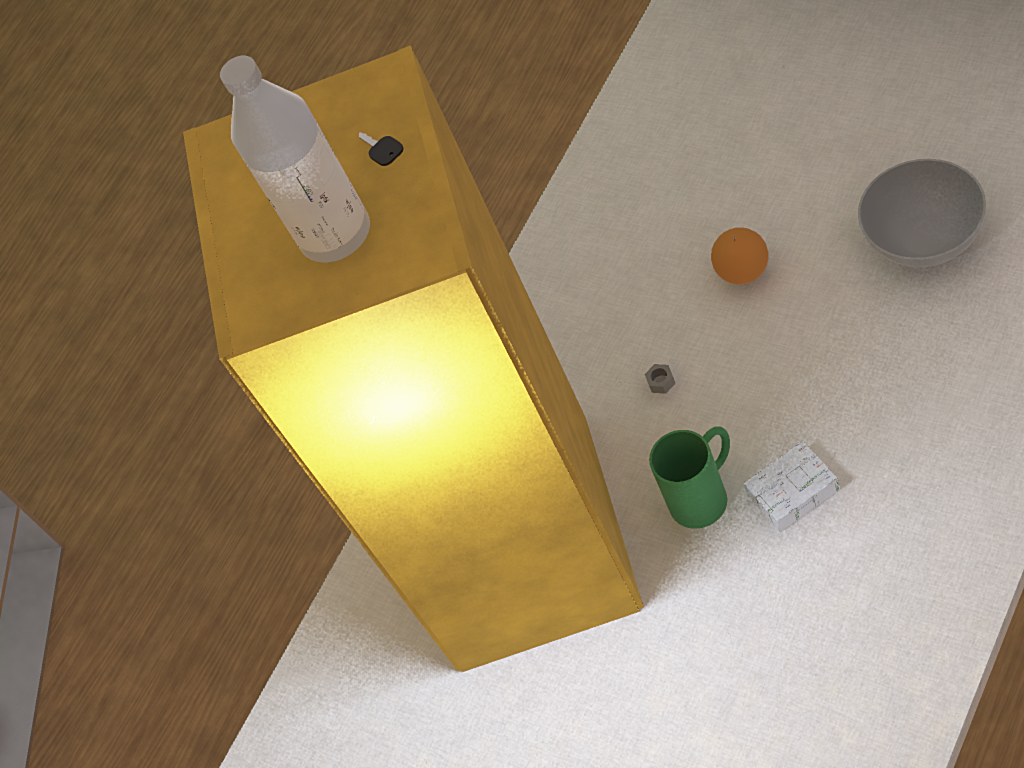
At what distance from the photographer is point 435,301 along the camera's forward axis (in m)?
1.52

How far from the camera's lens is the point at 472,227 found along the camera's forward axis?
1628 mm

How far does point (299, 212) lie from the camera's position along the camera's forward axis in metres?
1.49

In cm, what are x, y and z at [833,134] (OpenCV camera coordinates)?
(42.8, -33.2, 235.0)

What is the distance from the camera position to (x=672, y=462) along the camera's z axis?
2.09 m

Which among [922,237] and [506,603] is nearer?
[506,603]

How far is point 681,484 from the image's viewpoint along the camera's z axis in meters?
2.01

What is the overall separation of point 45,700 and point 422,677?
1.17m

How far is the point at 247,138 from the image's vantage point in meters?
1.42

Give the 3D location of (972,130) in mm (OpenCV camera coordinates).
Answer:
(597, -329, 2292)

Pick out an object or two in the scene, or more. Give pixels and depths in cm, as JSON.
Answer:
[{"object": "bottle", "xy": [294, 164], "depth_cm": 144.2}, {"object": "box", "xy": [791, 486], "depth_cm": 205.9}]

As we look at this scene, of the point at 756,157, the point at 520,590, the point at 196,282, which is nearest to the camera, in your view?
the point at 520,590

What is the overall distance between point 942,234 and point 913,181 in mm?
79

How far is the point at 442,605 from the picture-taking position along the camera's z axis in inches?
76.55

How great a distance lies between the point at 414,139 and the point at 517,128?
183.8 cm

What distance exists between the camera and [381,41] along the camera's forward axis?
11.951 ft

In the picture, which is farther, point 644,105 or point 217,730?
point 217,730

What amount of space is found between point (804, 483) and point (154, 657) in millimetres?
1385
